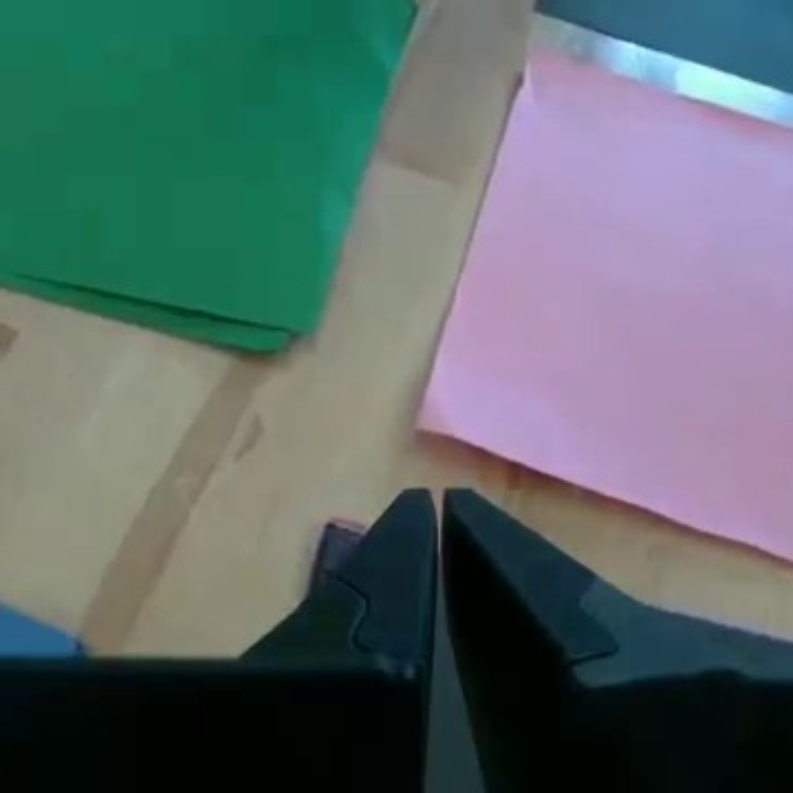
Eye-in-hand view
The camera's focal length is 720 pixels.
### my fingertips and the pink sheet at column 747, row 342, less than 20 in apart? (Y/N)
Y.

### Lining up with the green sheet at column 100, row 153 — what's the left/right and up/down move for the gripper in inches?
4.6 in to the left, 2.1 in up.

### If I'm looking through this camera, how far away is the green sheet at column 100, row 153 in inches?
11.8 in.

